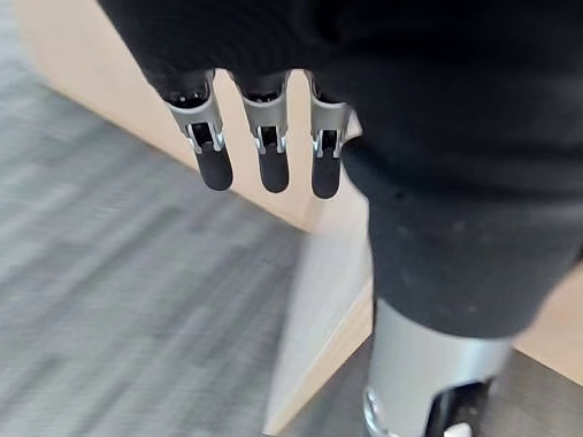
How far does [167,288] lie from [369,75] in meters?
0.686

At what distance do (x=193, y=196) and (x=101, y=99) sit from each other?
0.943 feet

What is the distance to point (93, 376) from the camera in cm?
56.6

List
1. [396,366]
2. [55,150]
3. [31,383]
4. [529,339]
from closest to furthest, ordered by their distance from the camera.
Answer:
1. [396,366]
2. [31,383]
3. [529,339]
4. [55,150]

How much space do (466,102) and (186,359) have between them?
0.645 m

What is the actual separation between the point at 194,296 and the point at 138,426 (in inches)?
8.94

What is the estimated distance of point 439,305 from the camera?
101mm

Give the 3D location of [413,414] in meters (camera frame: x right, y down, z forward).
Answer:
(0.057, 0.092, 0.153)

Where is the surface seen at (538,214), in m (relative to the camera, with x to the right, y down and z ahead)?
(0.033, -0.001, 0.046)

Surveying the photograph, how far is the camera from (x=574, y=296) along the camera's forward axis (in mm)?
565

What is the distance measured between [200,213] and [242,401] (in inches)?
15.97

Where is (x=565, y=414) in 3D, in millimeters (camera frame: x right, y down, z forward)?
(558, 399, 648)

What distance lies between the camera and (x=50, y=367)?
0.566m

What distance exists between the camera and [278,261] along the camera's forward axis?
29.48 inches

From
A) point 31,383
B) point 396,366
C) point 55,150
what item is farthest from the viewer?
point 55,150

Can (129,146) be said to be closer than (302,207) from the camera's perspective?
No

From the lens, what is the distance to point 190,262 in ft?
2.344

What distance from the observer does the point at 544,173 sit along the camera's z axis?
4.2 cm

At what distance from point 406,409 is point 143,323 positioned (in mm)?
577

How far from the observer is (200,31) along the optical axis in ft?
0.177

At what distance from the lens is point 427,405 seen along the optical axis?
5.70 inches
